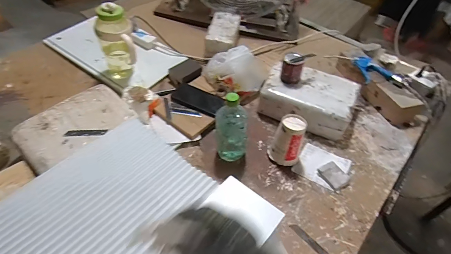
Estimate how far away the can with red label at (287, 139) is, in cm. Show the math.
Endpoints: (293, 114), (280, 165)
Actual size ≈ 14.1 cm
Size in pixels = √((293 - 280)² + (165 - 114)²) = 53 px
Focal length ≈ 280 px
Depth = focal length × actual size / size in pixels = 280 × 14.1 / 53 = 74.5 cm
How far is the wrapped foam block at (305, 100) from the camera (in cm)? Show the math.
Endpoints: (263, 83), (352, 115)
Actual size ≈ 29.7 cm
Size in pixels = √((352 - 263)² + (115 - 83)²) = 95 px
Depth = focal length × actual size / size in pixels = 280 × 29.7 / 95 = 87.5 cm
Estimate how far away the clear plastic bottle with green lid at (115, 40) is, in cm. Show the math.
Endpoints: (102, 3), (129, 77)
Actual size ≈ 24.2 cm
Size in pixels = √((129 - 102)² + (77 - 3)²) = 79 px
Depth = focal length × actual size / size in pixels = 280 × 24.2 / 79 = 85.8 cm
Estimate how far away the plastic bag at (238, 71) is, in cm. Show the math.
Endpoints: (202, 71), (267, 71)
Actual size ≈ 21.6 cm
Size in pixels = 267 - 202 = 65 px
Depth = focal length × actual size / size in pixels = 280 × 21.6 / 65 = 93.0 cm
